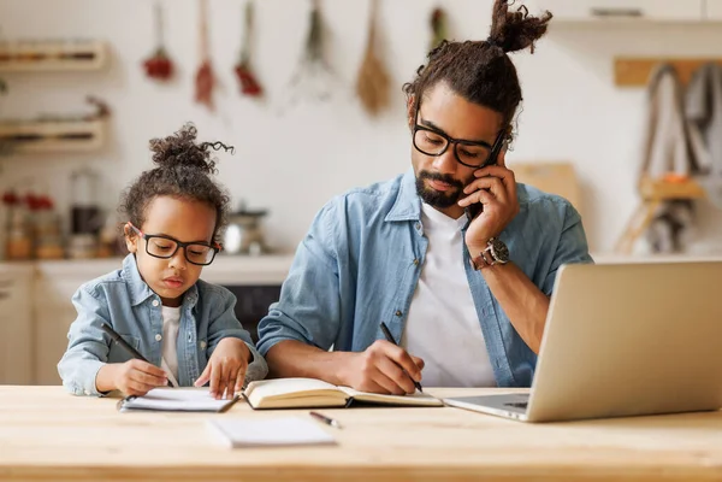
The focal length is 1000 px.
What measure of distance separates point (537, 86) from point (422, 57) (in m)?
0.54

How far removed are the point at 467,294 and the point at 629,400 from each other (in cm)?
62

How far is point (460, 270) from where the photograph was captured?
208cm

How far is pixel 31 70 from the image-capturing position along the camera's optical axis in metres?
4.57

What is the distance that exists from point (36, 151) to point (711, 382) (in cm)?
368

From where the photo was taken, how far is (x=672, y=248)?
450 cm

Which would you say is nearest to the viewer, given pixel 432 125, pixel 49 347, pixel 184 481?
pixel 184 481

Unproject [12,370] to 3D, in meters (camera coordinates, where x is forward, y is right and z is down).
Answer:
(4.04, -1.41, 0.52)

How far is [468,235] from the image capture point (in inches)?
76.5

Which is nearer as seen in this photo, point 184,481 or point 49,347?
point 184,481

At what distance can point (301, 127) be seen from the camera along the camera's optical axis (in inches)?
181

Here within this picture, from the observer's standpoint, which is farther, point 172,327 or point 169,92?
point 169,92

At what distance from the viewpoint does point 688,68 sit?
455cm

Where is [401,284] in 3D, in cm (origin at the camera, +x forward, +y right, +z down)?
(206, 8, 9)

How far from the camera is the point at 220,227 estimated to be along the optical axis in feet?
6.64

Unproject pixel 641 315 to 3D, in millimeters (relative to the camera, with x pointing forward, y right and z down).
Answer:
(1387, 390, 103)

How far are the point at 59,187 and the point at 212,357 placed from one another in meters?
3.16

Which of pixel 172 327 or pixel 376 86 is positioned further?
pixel 376 86

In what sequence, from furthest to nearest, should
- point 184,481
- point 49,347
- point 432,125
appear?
1. point 49,347
2. point 432,125
3. point 184,481

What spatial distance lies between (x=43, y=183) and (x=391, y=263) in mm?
2977

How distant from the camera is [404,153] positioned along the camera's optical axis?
462 centimetres

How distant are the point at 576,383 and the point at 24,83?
3786 millimetres

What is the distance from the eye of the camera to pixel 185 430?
136 cm
